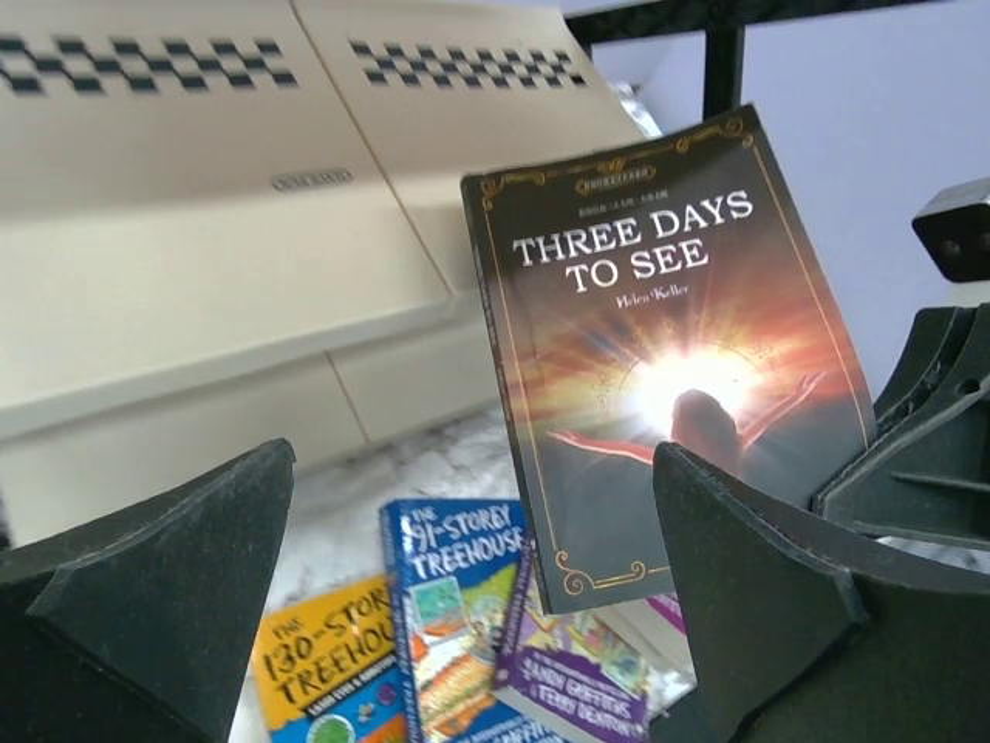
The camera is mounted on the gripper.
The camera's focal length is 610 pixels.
Moving rightward in the image from the purple book at (x=568, y=672), is the gripper heading away from or toward the yellow book at (x=328, y=681)?
[a] toward [b] away from
-> b
Excluding the object nearer the right edge of the view, which one remains, the yellow book at (x=328, y=681) or the purple book at (x=568, y=672)?
[a] the purple book [b] the yellow book
-> b
